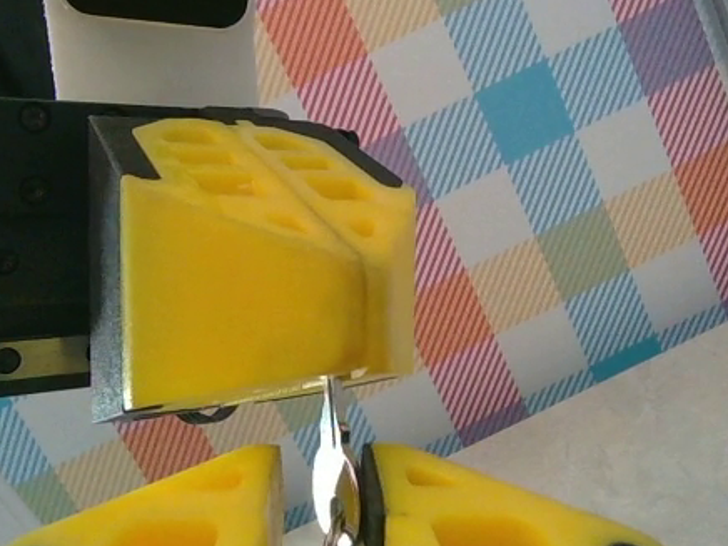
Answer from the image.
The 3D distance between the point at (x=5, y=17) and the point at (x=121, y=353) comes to 15.1 cm.
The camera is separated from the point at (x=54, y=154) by 13.1 cm.
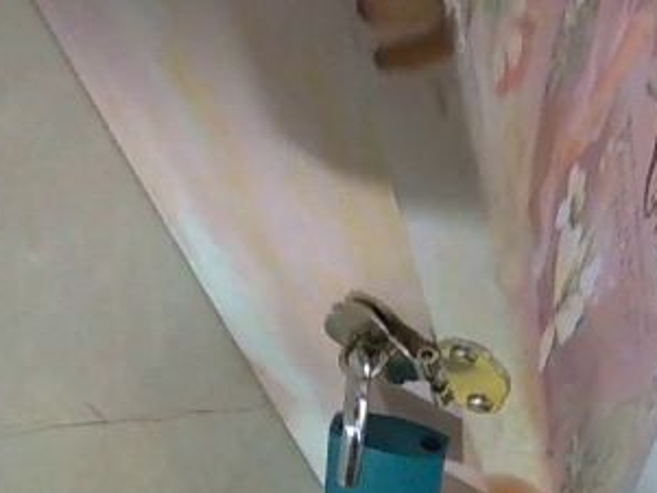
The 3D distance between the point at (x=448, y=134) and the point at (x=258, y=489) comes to 16.0 cm.
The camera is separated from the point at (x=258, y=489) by 24.4 cm.
